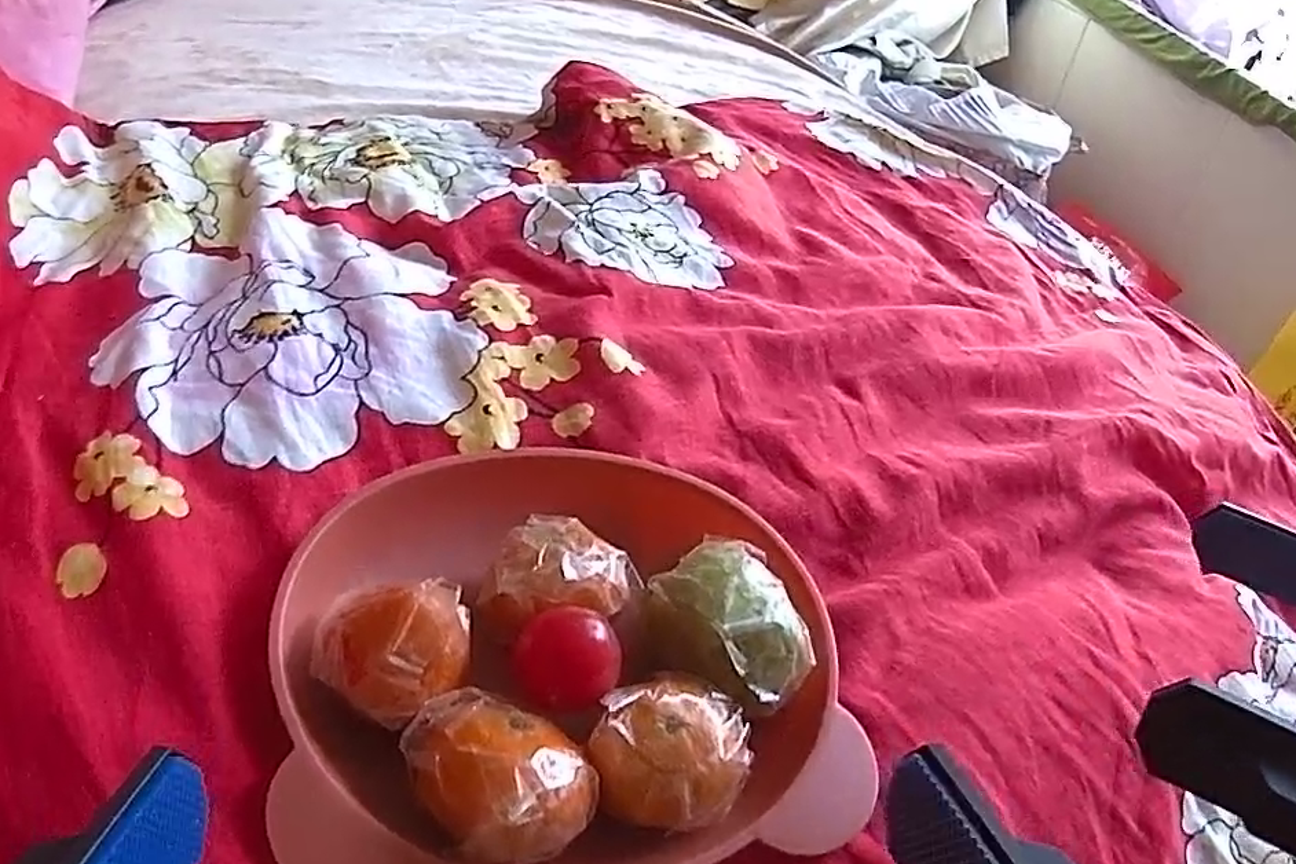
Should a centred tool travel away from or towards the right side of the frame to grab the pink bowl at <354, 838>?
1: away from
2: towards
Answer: 1: away from
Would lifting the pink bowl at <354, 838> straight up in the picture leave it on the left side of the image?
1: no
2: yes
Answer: 2: yes
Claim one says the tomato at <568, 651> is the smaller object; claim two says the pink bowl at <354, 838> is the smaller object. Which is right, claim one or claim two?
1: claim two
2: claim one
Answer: 2: claim one
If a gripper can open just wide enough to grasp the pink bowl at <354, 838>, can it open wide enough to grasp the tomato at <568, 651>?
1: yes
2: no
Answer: 1: yes
